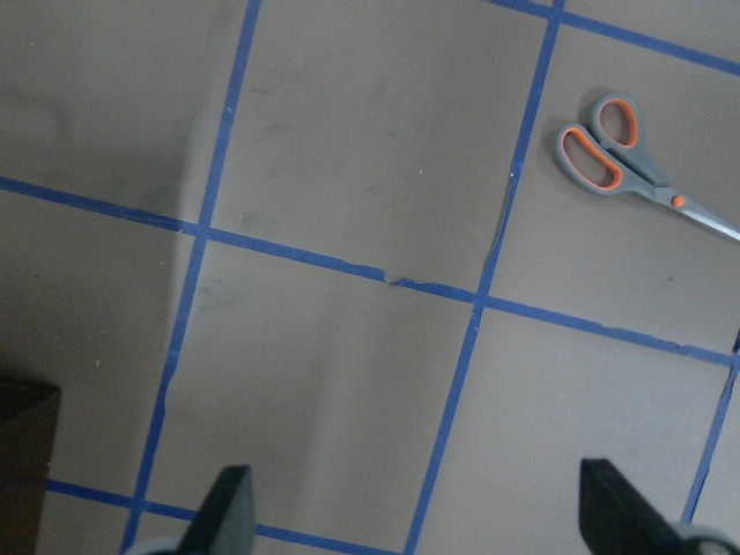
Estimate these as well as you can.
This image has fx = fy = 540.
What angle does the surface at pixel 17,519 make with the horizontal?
88 degrees

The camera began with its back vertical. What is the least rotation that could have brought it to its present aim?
83 degrees

